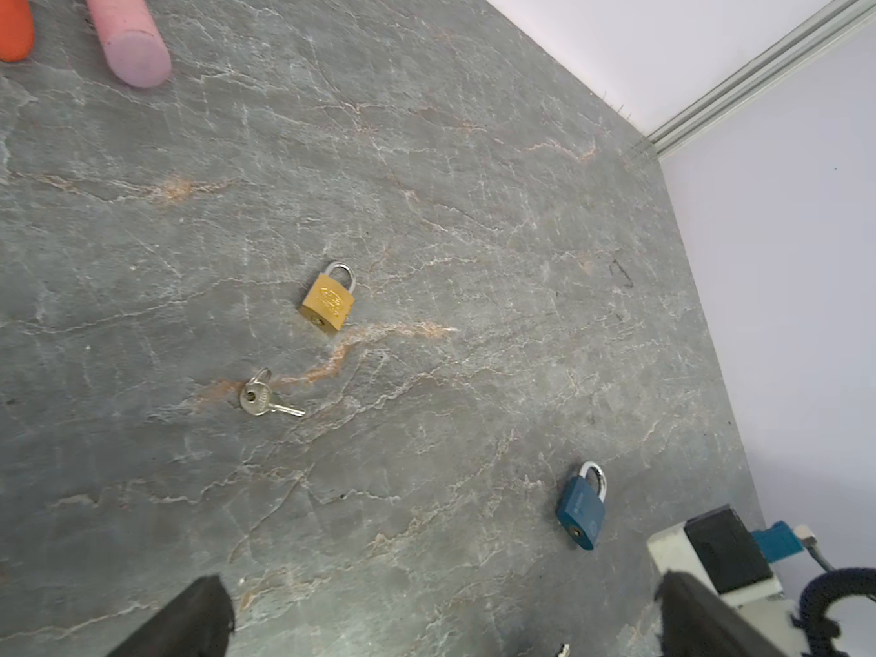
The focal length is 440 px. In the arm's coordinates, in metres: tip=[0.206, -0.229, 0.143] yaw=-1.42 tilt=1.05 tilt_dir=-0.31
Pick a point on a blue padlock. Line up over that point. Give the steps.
Blue padlock: pixel (579, 513)
Where the gripper would land: (242, 586)
Offset right in the image ~ 0.225 m
Offset up in the image ~ 0.039 m
Image right, in the arm's axes = (cos(yaw), sin(yaw)) = (cos(-1.42), sin(-1.42)) = (0.150, -0.989)
Image up, in the arm's axes = (-sin(yaw), cos(yaw)) = (0.989, 0.150)
Move = offset right * image right + offset up * image up = 0.225 * (0.150, -0.989) + 0.039 * (0.989, 0.150) = (0.072, -0.217) m
Target = tip + move = (0.206, -0.229) + (0.072, -0.217) = (0.278, -0.446) m
Length of the move = sqrt(0.072**2 + (-0.217)**2) = 0.229 m
Lined up already (within 0.02 m)? 0.229 >= 0.02, so no
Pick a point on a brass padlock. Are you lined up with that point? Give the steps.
Brass padlock: pixel (330, 301)
Where the gripper would land: (242, 586)
Offset right in the image ~ 0.022 m
Offset up in the image ~ 0.135 m
Image right, in the arm's axes = (cos(yaw), sin(yaw)) = (cos(-1.42), sin(-1.42)) = (0.150, -0.989)
Image up, in the arm's axes = (-sin(yaw), cos(yaw)) = (0.989, 0.150)
Move = offset right * image right + offset up * image up = 0.022 * (0.150, -0.989) + 0.135 * (0.989, 0.150) = (0.137, -0.002) m
Target = tip + move = (0.206, -0.229) + (0.137, -0.002) = (0.343, -0.231) m
Length of the move = sqrt(0.137**2 + (-0.002)**2) = 0.137 m
Lined up (within 0.02 m)? 0.137 >= 0.02, so no
